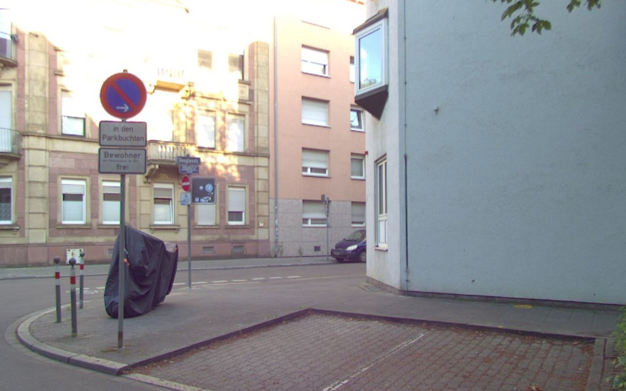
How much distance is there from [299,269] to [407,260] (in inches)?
448

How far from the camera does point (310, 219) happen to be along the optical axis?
28.4m

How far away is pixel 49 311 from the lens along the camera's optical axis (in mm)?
9225

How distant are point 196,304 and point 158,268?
4.74ft

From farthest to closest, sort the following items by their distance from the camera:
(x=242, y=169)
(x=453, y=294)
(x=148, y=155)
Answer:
1. (x=242, y=169)
2. (x=453, y=294)
3. (x=148, y=155)

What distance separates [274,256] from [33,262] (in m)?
11.6

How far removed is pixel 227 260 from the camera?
24572mm

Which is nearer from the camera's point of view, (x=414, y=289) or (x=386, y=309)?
(x=386, y=309)

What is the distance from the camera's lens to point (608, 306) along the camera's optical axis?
8.94 metres

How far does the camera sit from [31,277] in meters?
17.1

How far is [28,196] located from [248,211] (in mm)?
10265

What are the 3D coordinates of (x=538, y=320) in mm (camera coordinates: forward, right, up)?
(8131, 3349, -1838)

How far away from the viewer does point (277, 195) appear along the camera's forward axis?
26701 millimetres

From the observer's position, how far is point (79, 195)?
20.7 metres

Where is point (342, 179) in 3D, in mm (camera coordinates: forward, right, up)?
(29613, 1620, 892)

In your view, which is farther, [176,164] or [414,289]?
[176,164]

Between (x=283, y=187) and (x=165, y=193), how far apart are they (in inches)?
261

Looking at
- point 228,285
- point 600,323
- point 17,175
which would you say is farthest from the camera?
point 17,175

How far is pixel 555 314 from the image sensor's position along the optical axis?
8708mm

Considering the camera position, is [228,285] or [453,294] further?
[228,285]

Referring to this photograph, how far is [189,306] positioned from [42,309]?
293 cm

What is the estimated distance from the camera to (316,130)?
93.9ft

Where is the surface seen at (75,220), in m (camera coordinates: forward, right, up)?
(20.64, -9.87, -0.99)
